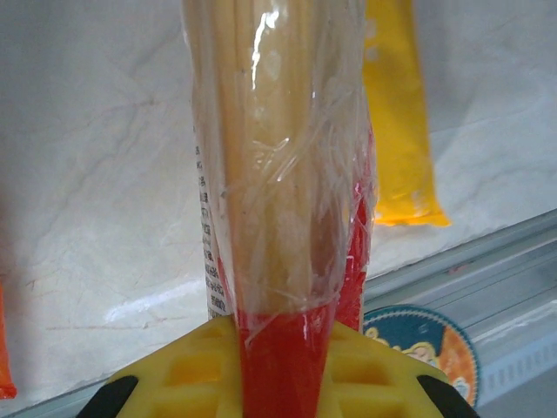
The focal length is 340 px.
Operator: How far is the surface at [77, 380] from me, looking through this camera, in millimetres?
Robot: about 201 millimetres
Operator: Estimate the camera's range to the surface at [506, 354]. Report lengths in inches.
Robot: about 12.2 inches
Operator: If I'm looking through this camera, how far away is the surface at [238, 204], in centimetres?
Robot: about 6.1 centimetres
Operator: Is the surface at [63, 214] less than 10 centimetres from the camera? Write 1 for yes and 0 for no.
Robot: 0
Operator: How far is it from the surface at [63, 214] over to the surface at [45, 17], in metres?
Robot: about 0.100 metres
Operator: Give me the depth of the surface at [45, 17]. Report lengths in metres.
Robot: about 0.169 metres
